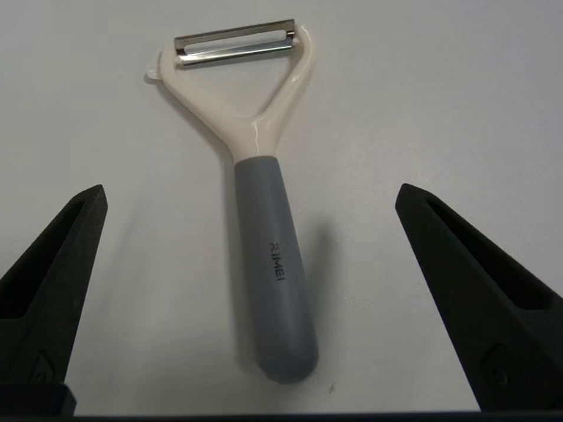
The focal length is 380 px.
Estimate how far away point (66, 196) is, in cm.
16.7
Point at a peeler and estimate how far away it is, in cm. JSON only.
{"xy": [273, 266], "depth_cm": 14.4}
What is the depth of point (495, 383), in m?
0.078
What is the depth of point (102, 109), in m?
0.172
